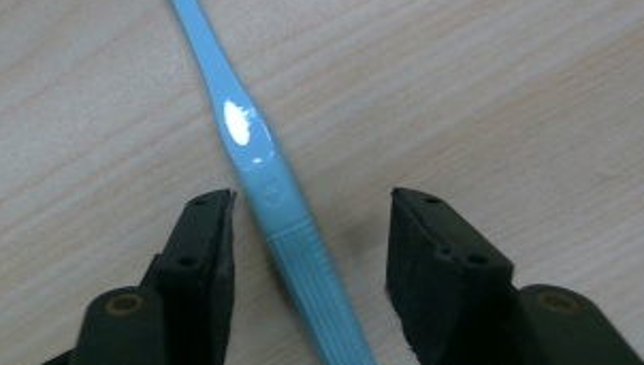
Distance of the toothbrush handle at pixel (x=271, y=178) from the lens? I need it in centimeters. Use a full sentence.
Looking through the camera, the toothbrush handle at pixel (x=271, y=178) is about 11.3 cm away.
Find the real distance, not the image one, between the surface at (x=171, y=69) and the surface at (x=636, y=270). I need it in centimeters. Use a full sentence.
The distance of the surface at (x=171, y=69) from the surface at (x=636, y=270) is about 13.3 cm.
Which of the surface at (x=229, y=129) and the surface at (x=517, y=344) is at the front, depth-wise? Use a full sentence.
Between the surface at (x=229, y=129) and the surface at (x=517, y=344), the one closer to the camera is the surface at (x=517, y=344).
Report the depth value at the surface at (x=384, y=252). I need it in centimeters. Use a full sentence.
In camera coordinates, the surface at (x=384, y=252) has a depth of 12.2 cm.
Based on this photo, what's the distance between the toothbrush handle at pixel (x=271, y=178) and the surface at (x=154, y=92)? I need it in centimeters. Use a full sentence.
The straight-line distance between the toothbrush handle at pixel (x=271, y=178) and the surface at (x=154, y=92) is 3.6 cm.
Where along the depth axis is the surface at (x=154, y=92), counting from the camera? I need it in centimeters. Use a full sentence.
Measured from the camera, the surface at (x=154, y=92) is 11.2 cm away.
